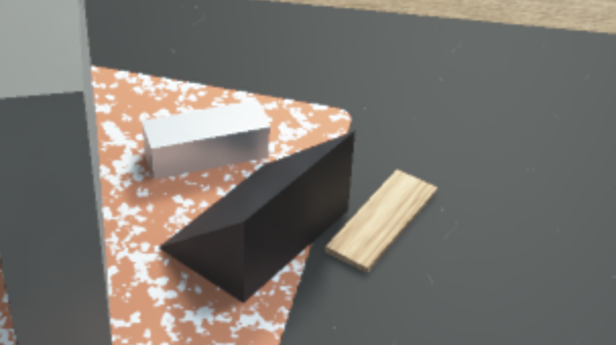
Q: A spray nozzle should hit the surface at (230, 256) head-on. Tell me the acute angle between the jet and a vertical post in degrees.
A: 90
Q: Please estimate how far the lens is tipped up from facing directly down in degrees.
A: 48
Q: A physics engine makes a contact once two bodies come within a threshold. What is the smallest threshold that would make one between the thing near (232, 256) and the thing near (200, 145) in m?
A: 0.005
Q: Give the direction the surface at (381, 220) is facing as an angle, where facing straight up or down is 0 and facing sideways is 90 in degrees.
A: 0
